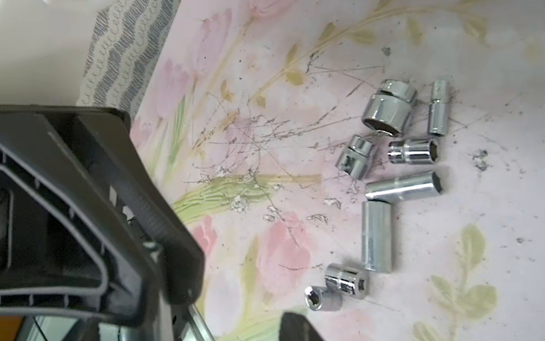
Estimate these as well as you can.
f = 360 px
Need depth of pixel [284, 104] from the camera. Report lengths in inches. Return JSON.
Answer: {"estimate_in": 16}
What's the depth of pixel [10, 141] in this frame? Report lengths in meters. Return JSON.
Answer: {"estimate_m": 0.10}
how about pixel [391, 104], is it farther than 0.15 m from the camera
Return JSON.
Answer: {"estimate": true}
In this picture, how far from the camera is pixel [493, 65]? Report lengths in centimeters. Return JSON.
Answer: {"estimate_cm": 28}
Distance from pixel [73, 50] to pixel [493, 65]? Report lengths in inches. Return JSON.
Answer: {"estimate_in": 11}
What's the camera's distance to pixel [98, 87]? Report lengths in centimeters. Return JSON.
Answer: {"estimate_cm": 63}
